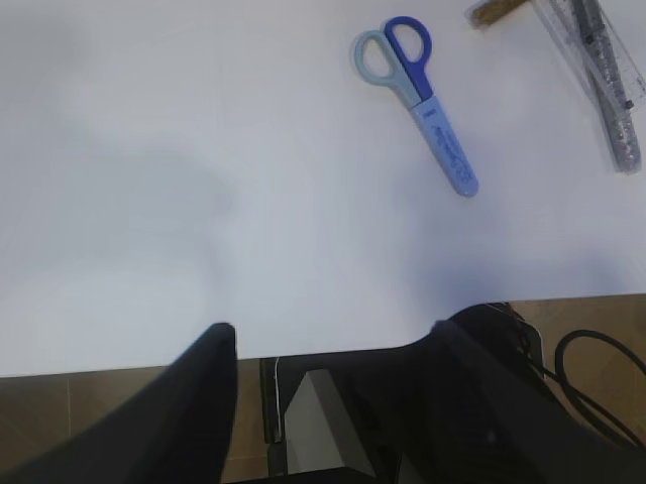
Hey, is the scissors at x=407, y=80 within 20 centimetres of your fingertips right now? no
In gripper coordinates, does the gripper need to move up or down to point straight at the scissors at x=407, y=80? up
